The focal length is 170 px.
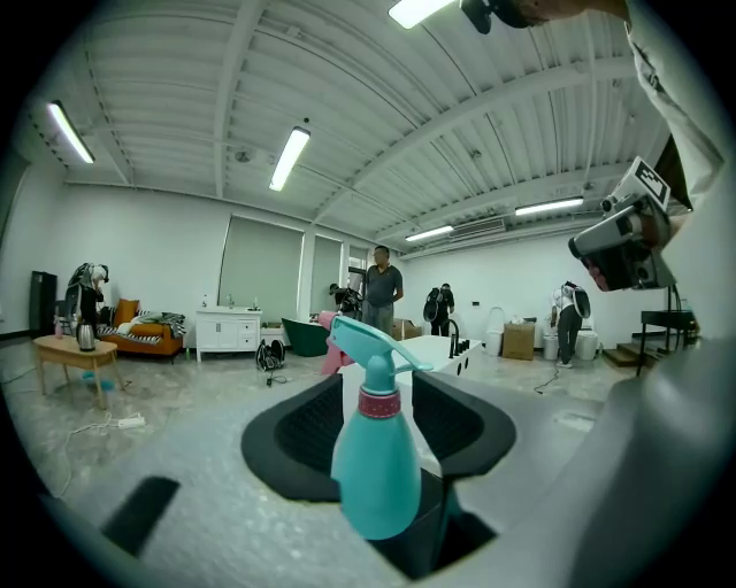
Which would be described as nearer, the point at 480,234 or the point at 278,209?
the point at 278,209

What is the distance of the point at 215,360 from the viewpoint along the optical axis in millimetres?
2009

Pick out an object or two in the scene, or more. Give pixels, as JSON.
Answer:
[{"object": "bottle", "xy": [375, 482]}]

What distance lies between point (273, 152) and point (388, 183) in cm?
178.4

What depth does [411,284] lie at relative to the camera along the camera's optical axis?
5465mm

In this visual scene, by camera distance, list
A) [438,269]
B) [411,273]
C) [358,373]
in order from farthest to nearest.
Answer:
1. [411,273]
2. [438,269]
3. [358,373]

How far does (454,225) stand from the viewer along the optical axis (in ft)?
12.17

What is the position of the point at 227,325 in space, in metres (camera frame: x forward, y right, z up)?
(2.165, -2.187, -0.512)

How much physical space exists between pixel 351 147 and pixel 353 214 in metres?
1.81

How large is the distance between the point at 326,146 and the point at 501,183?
8.909 feet

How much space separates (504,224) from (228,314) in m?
5.27

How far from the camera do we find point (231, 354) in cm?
240.7

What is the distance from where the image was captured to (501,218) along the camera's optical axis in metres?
2.90

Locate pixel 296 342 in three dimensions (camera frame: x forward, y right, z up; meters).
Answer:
(2.881, -1.340, -0.909)

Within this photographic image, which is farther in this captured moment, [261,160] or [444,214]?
[444,214]

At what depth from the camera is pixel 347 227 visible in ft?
13.40

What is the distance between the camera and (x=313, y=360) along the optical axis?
2789 millimetres

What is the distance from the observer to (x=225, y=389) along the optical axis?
4.506 ft
